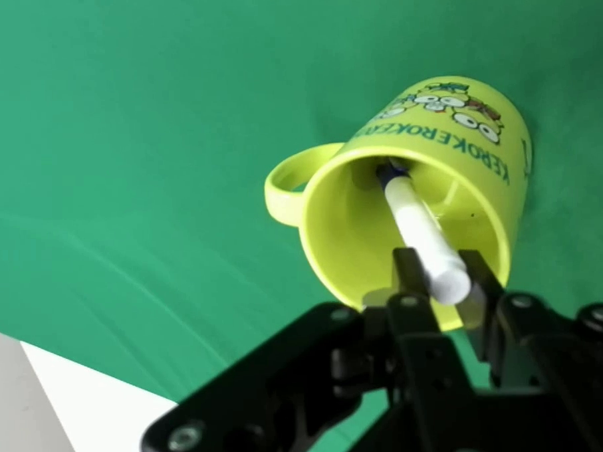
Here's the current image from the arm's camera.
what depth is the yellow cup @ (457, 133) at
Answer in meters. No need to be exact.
0.18 m

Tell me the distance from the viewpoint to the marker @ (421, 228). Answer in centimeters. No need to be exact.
17 cm

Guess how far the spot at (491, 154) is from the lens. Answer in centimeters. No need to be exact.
18 cm

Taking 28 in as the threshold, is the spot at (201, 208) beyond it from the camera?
No

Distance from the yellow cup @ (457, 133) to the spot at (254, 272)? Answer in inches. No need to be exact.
9 in

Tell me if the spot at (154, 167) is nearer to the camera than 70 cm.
Yes

